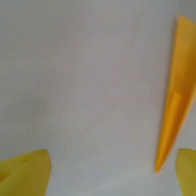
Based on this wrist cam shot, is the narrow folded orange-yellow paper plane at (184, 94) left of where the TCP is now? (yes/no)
no
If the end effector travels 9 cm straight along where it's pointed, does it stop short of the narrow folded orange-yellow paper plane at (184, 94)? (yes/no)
yes
